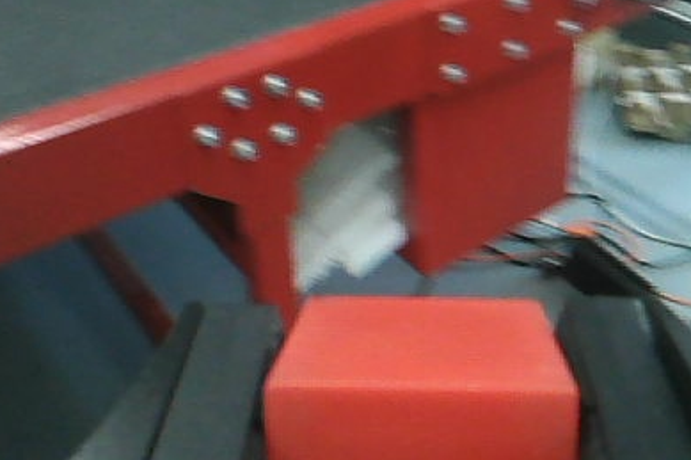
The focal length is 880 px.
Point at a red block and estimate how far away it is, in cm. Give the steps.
Pixel: (420, 416)
Edge pixels: (267, 436), (576, 436)
Span in the image = 576 - 267 = 309 px
True span: about 3.3 cm
Depth = focal length * true span / span in the image = 880 * 3.3 / 309 = 9.4 cm
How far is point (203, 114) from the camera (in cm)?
68.7
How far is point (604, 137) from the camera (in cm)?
211.9
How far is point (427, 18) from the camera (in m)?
0.860
